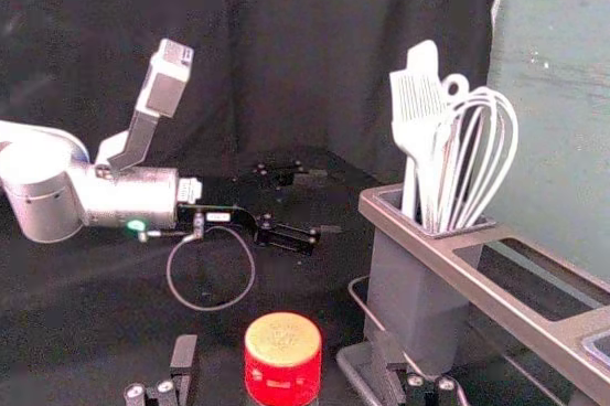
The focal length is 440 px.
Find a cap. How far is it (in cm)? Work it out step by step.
Pixel: (282, 360)
Edges: (244, 360), (321, 360)
Size in pixels = 321 - 244 = 77 px
Physical size ~ 2.8 cm
Depth = focal length * physical size / size in pixels = 440 * 2.8 / 77 = 16.0 cm
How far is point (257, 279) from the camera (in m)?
0.482
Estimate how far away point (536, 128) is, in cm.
76.5
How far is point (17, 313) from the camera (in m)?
0.435
